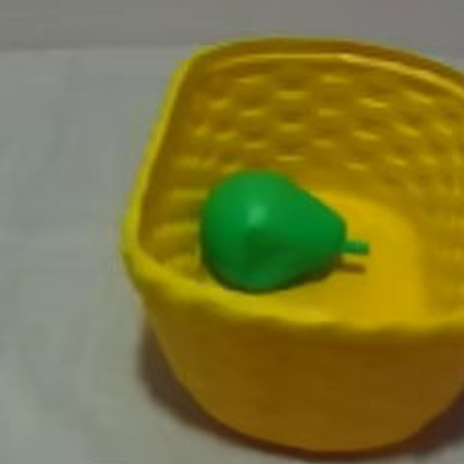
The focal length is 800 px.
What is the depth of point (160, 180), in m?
0.361
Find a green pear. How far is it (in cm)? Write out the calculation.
Location: (272, 227)
Edge pixels: (285, 176), (285, 289)
Apparent span = 289 − 176 = 113 px
Physical span ≈ 6.1 cm
Distance from the camera = focal length × physical span ÷ apparent span = 800 × 6.1 ÷ 113 = 43.2 cm
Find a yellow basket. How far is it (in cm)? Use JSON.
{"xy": [328, 368], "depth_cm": 29.4}
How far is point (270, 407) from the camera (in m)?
0.327
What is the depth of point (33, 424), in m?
0.382
